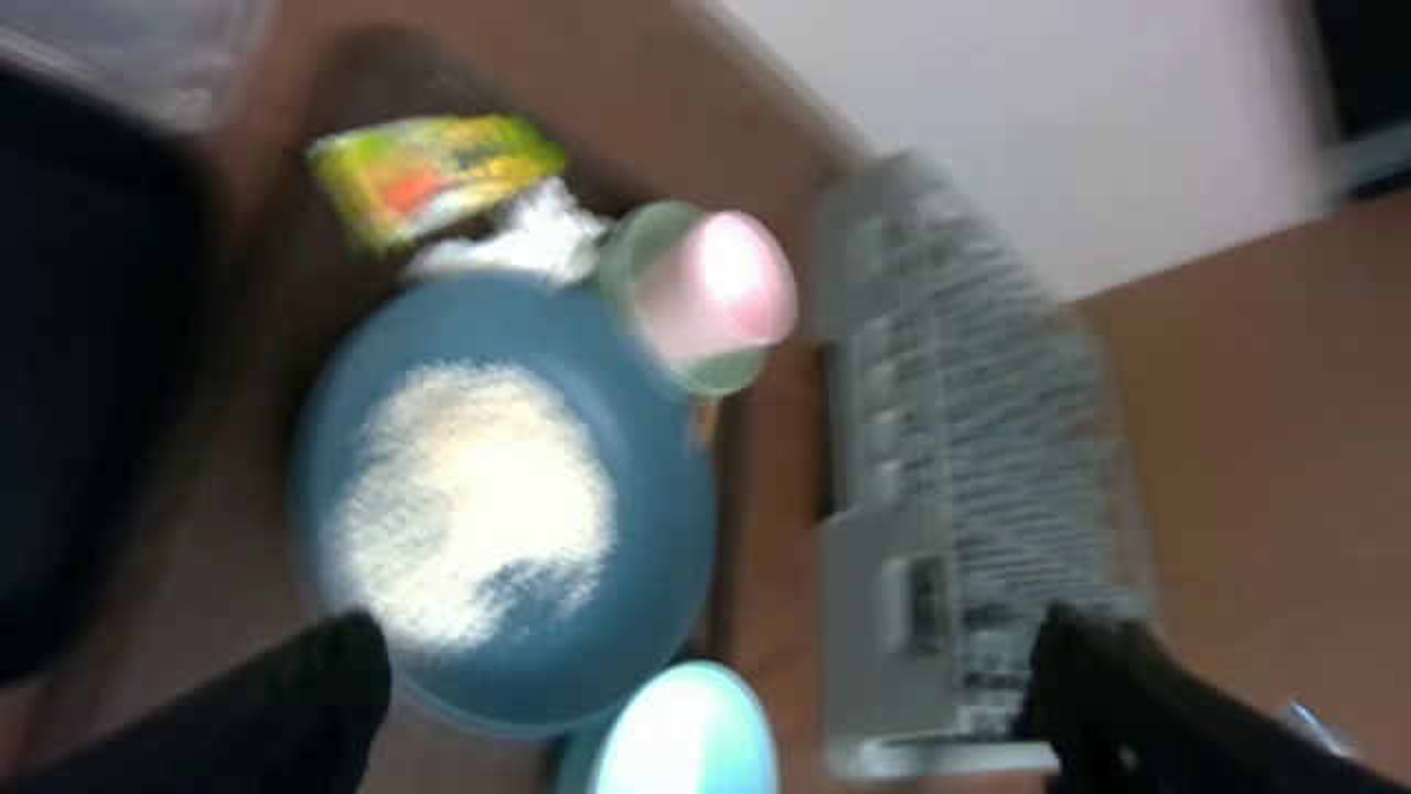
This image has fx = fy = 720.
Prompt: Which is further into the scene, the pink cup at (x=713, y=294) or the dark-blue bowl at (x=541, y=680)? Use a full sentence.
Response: Given the pink cup at (x=713, y=294) and the dark-blue bowl at (x=541, y=680), the farther one from the lens is the pink cup.

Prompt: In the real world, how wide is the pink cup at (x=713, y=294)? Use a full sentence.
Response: A grasp on the pink cup at (x=713, y=294) requires a jaw opening of about 94 mm.

